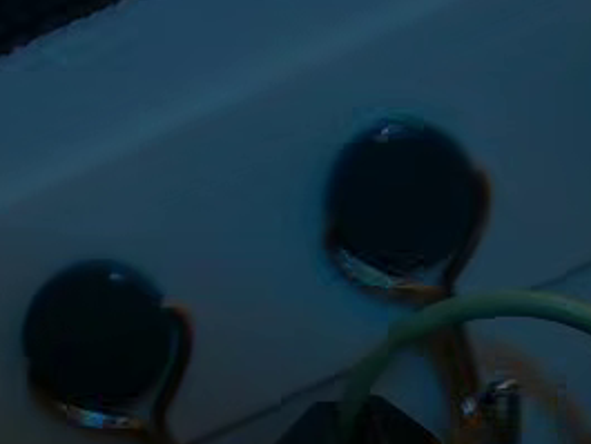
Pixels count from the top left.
depth to the spot at [469, 442] (millimetres): 112
the spot at [188, 132] depth value (millimetres): 114
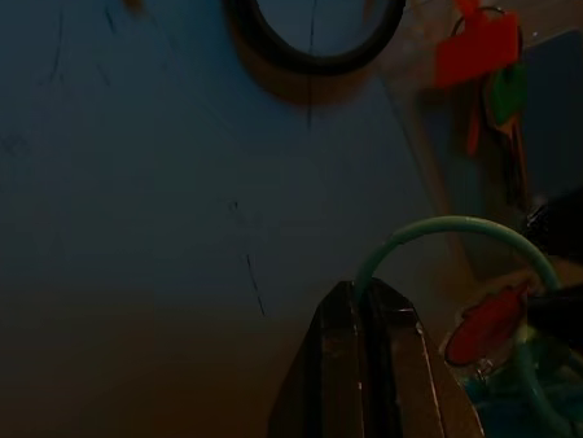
depth to the spot at [166, 172] (millimetres): 147
the spot at [415, 235] depth value (millimetres): 102
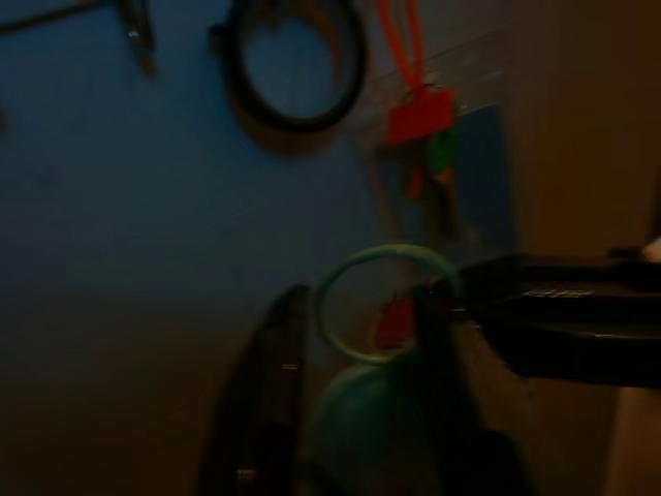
depth to the spot at [508, 265] (millimetres): 119
the spot at [290, 79] depth value (millimetres): 147
